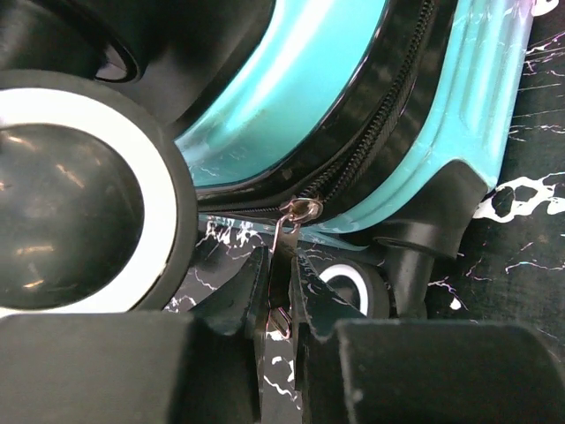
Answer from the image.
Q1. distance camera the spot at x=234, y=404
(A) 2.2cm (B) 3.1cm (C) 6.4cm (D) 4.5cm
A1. (C)

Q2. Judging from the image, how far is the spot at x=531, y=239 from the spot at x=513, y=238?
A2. 0.8cm.

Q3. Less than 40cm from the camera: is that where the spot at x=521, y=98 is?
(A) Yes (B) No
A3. (A)

